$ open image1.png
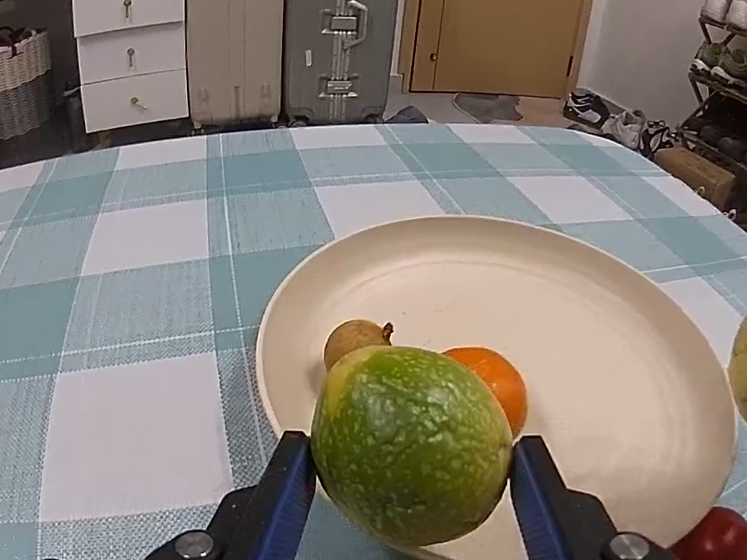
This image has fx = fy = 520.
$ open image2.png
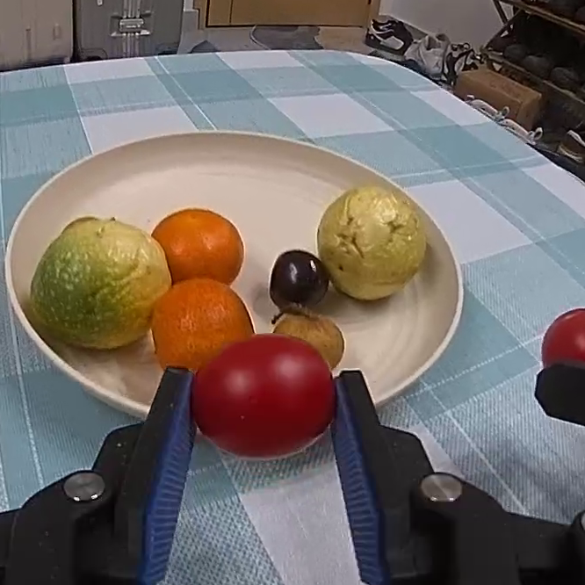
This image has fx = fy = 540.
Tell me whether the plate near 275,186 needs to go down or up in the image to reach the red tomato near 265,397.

down

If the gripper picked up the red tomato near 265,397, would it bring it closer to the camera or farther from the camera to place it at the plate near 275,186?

farther

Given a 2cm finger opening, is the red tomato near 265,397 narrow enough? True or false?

false

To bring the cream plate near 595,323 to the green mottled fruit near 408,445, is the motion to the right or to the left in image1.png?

left

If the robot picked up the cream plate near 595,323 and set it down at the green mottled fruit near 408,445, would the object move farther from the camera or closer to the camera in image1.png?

closer

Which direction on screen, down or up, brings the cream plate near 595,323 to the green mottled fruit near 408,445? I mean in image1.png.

down

